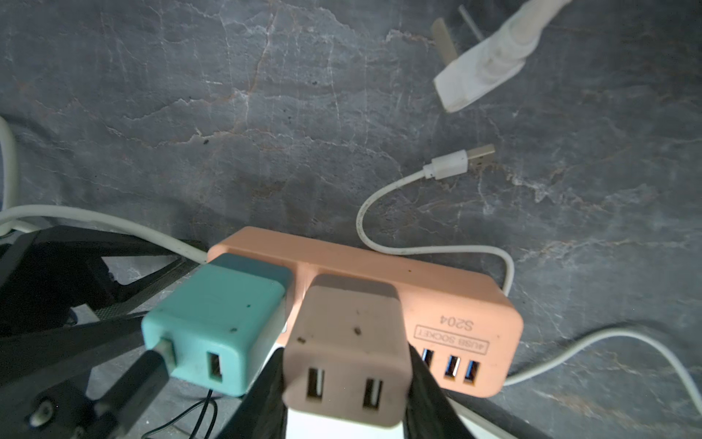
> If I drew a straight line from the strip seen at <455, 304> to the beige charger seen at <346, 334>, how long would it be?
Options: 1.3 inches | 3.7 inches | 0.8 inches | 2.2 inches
2.2 inches
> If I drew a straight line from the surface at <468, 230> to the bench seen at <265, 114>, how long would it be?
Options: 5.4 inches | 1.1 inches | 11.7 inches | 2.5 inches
5.4 inches
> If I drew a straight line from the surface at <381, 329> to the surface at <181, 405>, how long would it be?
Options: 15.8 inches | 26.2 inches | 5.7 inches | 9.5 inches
9.5 inches
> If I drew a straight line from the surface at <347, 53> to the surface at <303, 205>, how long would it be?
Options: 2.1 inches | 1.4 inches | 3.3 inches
3.3 inches
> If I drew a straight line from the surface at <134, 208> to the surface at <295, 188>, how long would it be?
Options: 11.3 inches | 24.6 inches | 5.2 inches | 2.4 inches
5.2 inches
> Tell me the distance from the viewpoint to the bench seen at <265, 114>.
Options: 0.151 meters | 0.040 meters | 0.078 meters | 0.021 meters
0.151 meters
